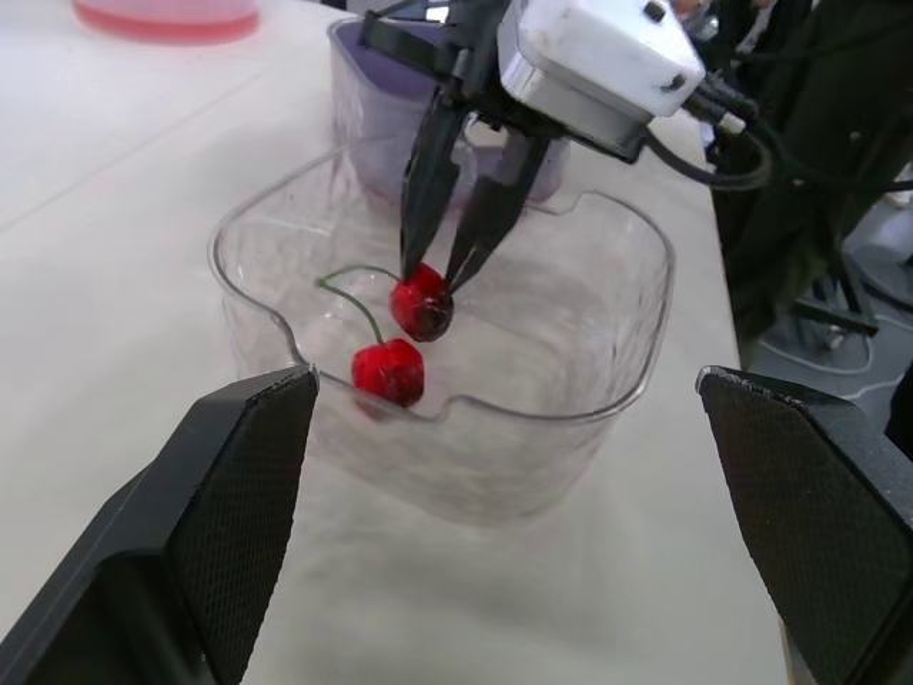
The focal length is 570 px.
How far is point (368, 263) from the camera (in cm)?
31.3
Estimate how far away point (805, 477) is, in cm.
7.3
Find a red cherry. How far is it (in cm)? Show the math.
Position in the image: (420, 300)
Endpoints: (400, 281), (447, 327)
Apparent span = sqrt((447 - 400)^2 + (327 - 281)^2) = 66 px
Real span ≈ 3.1 cm
Distance from the camera = focal length * real span / apparent span = 570 * 3.1 / 66 = 26.8 cm
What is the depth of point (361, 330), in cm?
27.7
